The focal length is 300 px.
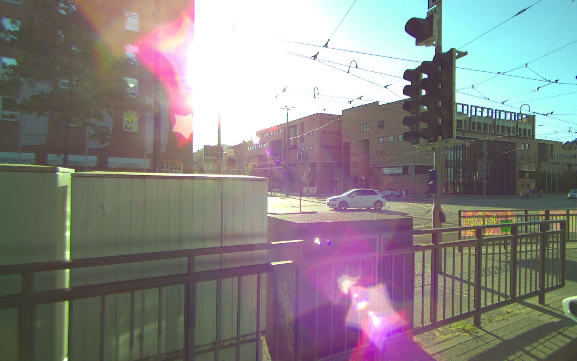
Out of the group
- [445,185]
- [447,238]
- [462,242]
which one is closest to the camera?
[462,242]

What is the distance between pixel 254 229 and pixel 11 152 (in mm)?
22109

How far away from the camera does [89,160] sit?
23.4m

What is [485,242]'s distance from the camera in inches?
290

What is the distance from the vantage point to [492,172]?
218ft

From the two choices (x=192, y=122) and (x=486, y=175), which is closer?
(x=192, y=122)

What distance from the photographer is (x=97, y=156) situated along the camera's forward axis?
2402 cm

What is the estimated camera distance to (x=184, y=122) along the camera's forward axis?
27.3 m

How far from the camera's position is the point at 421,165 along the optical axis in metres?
67.4

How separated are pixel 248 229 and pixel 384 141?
6261 centimetres

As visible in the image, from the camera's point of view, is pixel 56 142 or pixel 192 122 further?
pixel 192 122

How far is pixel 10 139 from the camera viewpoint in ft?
70.5

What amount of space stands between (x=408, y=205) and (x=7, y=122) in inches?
1205

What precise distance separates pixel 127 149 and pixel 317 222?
65.8ft

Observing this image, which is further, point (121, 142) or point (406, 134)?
point (121, 142)

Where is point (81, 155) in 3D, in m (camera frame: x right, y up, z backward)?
(-16.53, 2.09, -23.42)

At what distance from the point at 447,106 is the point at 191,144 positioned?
25.9 m

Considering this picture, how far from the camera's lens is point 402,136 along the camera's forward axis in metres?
5.36

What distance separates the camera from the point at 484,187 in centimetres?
6582

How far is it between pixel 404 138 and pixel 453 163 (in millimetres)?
68768

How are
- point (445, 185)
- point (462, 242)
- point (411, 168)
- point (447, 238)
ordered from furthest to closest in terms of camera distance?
1. point (445, 185)
2. point (411, 168)
3. point (447, 238)
4. point (462, 242)

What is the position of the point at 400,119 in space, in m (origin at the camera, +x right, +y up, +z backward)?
(1.99, 1.09, -5.35)

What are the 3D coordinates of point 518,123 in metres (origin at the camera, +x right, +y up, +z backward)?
(58.00, 14.52, -75.19)
